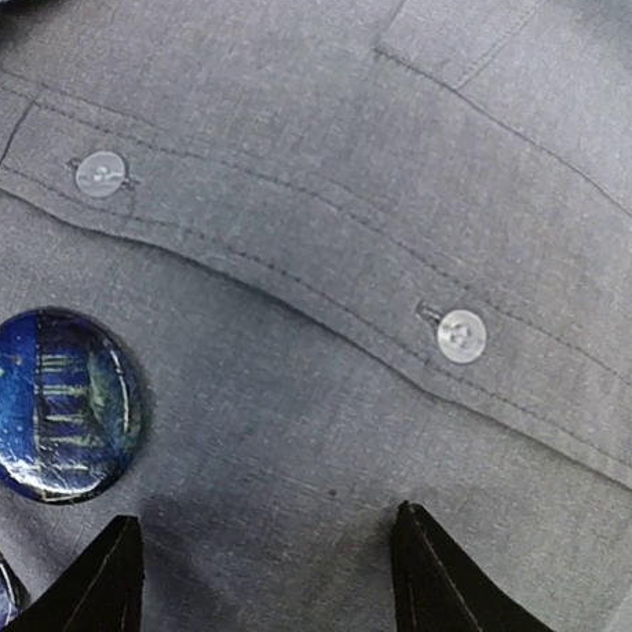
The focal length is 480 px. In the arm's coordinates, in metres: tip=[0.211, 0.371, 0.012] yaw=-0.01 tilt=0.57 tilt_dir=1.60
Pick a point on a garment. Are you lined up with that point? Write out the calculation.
Garment: pixel (365, 153)
Going straight down, the gripper lands at: (262, 537)
Gap right in the picture ≈ 0.025 m
Gap up in the picture ≈ 0.084 m
Picture right, in the arm's axes = (cos(yaw), sin(yaw)) = (cos(-0.01), sin(-0.01)) = (1.000, -0.010)
Picture up, in the arm's axes = (-sin(yaw), cos(yaw)) = (0.010, 1.000)
Move = gap right × picture right + gap up × picture up = 0.025 × (1.000, -0.010) + 0.084 × (0.010, 1.000) = (0.026, 0.084) m
New position = tip + move = (0.211, 0.371) + (0.026, 0.084) = (0.237, 0.455) m
Length of the move = √(0.026² + 0.084²) = 0.088 m
Lined up (within 0.02 m)? 0.088 ≥ 0.02, so no
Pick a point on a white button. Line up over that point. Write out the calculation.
White button: pixel (463, 329)
Going straight down, the gripper lands at: (262, 537)
Gap right in the picture ≈ 0.045 m
Gap up in the picture ≈ 0.044 m
Picture right, in the arm's axes = (cos(yaw), sin(yaw)) = (cos(-0.01), sin(-0.01)) = (1.000, -0.010)
Picture up, in the arm's axes = (-sin(yaw), cos(yaw)) = (0.010, 1.000)
Move = gap right × picture right + gap up × picture up = 0.045 × (1.000, -0.010) + 0.044 × (0.010, 1.000) = (0.045, 0.044) m
New position = tip + move = (0.211, 0.371) + (0.045, 0.044) = (0.256, 0.415) m
Length of the move = √(0.045² + 0.044²) = 0.063 m
Lined up already (within 0.02 m)? 0.063 ≥ 0.02, so no
